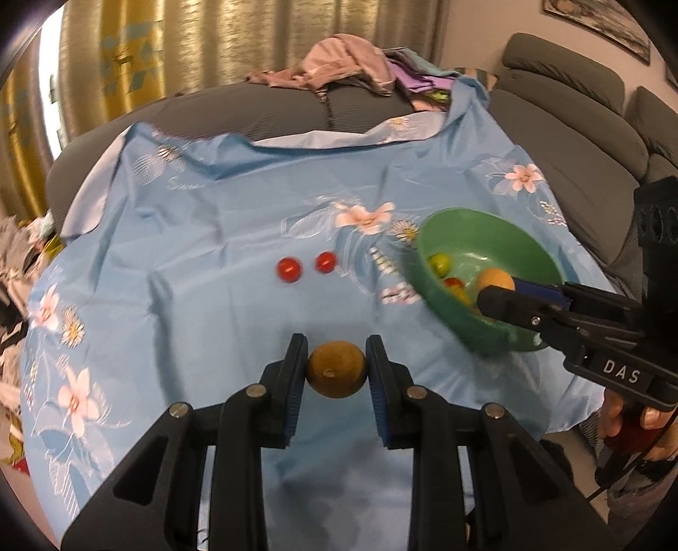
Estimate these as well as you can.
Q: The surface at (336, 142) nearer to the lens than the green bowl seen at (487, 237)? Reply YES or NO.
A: NO
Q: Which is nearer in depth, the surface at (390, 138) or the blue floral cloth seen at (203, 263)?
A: the blue floral cloth seen at (203, 263)
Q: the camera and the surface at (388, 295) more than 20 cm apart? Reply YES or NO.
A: YES
